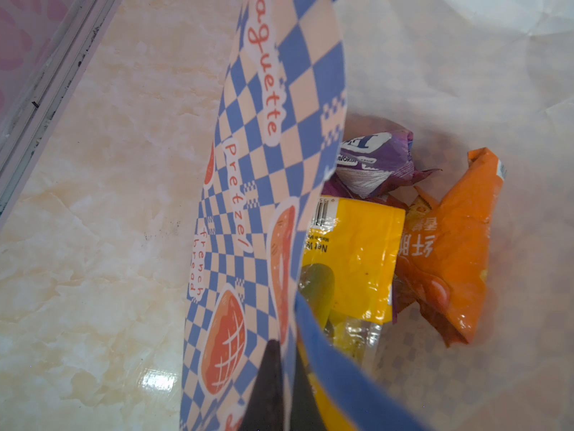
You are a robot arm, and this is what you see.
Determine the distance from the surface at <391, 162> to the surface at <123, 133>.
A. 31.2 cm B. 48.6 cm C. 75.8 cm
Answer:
A
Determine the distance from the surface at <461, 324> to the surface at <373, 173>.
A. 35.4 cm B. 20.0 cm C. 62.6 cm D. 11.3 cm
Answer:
D
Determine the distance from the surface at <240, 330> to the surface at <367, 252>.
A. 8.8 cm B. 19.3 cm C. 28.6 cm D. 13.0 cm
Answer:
A
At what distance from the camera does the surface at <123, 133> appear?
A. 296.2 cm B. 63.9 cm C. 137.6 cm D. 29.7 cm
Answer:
D
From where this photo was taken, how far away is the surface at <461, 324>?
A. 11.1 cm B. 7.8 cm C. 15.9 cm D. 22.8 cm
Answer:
C
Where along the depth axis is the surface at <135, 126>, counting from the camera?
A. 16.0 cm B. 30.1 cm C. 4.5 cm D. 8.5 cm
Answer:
B
